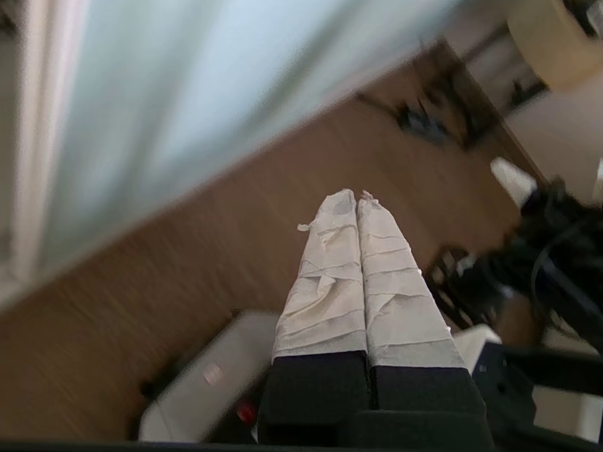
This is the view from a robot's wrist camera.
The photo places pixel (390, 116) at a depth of 183 cm.
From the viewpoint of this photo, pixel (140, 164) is 67 cm away.
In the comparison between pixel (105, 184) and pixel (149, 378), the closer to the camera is pixel (105, 184).
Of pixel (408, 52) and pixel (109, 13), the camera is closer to pixel (109, 13).
